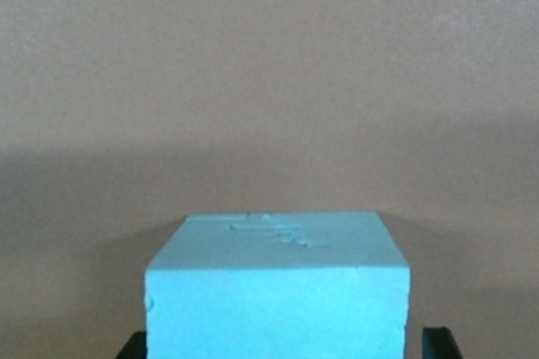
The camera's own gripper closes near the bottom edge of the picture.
### The light blue block — depth?
Around 5.0 in

### The light blue block: how far above or below the gripper axis, as the wrist camera sees it?
1.0 in up

